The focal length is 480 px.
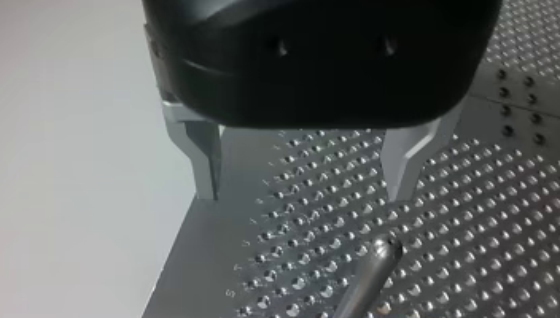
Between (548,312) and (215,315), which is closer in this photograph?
(215,315)

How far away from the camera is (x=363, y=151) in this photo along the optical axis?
0.427 m

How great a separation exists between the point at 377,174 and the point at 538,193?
14.1cm

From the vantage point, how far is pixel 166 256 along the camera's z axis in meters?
0.340

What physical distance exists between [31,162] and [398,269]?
0.971ft

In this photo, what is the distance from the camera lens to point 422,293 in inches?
13.52

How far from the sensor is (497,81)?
0.522 m

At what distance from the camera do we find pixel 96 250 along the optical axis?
1.104 ft

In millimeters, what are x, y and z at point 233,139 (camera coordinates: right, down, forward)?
(-40, -17, 415)

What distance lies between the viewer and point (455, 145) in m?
0.449

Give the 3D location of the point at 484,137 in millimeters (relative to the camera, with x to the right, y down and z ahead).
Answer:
(192, -20, 461)

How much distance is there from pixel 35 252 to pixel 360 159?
0.862ft

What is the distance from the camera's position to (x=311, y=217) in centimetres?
37.6

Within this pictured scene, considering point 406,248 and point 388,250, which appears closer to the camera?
point 388,250

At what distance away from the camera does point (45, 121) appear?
0.416 metres

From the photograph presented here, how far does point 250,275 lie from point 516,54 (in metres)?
0.420

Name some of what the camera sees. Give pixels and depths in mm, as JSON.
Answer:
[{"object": "upright post", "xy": [366, 280], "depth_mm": 188}]

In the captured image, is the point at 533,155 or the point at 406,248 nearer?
the point at 406,248
